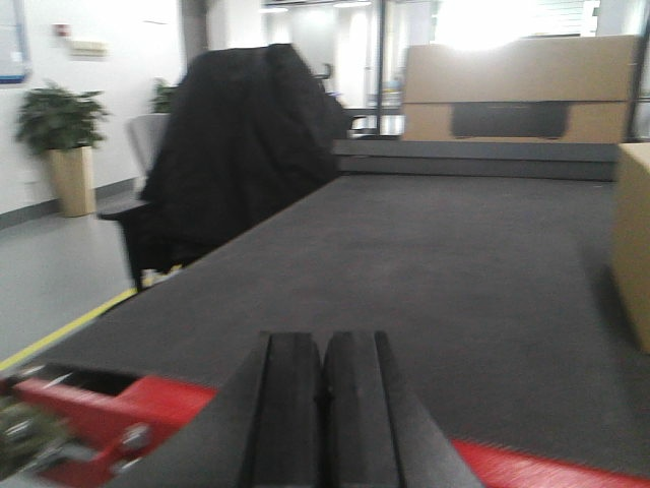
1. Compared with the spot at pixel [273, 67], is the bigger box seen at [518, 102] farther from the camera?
No
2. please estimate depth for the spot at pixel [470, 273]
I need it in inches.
The spot at pixel [470, 273] appears at a camera distance of 25.0in.
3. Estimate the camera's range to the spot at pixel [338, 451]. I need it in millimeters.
The depth of the spot at pixel [338, 451] is 76mm.
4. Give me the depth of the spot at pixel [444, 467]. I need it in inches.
From where the picture was taken, the spot at pixel [444, 467] is about 2.8in away.
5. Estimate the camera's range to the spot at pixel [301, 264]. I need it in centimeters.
The depth of the spot at pixel [301, 264] is 69.4cm.
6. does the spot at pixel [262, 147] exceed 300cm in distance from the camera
No
